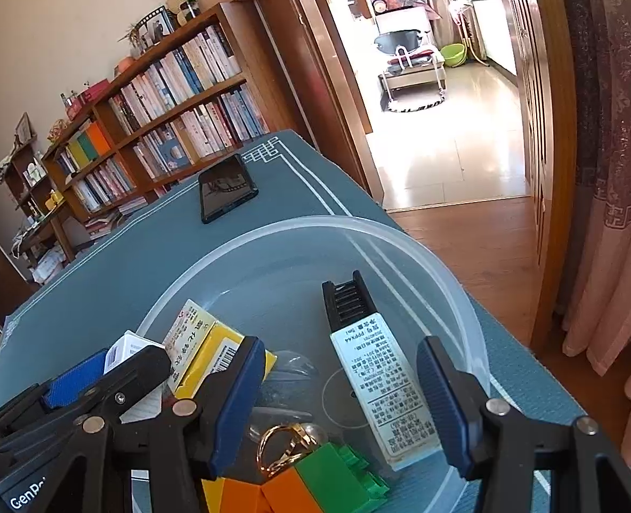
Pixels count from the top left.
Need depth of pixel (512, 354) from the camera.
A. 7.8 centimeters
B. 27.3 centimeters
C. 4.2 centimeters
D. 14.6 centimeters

D. 14.6 centimeters

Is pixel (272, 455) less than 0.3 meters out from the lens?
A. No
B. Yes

B. Yes

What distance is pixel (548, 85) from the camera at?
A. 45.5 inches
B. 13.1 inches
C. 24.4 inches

B. 13.1 inches

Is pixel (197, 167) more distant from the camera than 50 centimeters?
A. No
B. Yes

B. Yes

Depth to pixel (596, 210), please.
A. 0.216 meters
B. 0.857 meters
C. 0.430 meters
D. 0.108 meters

C. 0.430 meters

